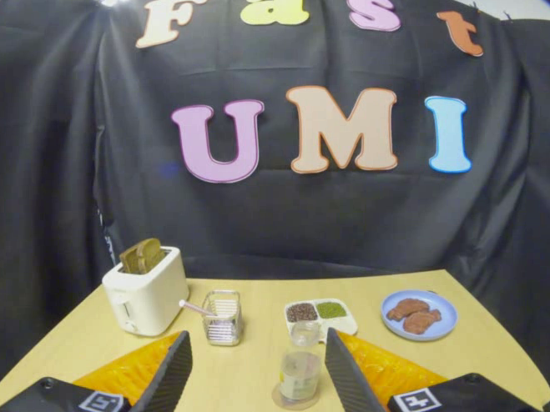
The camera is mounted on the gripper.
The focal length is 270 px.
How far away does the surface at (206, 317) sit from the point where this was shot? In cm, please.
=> 45.3 centimetres
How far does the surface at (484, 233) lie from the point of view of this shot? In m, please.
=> 0.805 metres
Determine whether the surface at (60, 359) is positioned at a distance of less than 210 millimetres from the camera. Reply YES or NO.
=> NO
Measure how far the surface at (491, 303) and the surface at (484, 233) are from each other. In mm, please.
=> 372 millimetres
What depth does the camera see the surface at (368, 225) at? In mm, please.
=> 861 millimetres
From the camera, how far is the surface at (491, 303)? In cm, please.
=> 81.5 centimetres
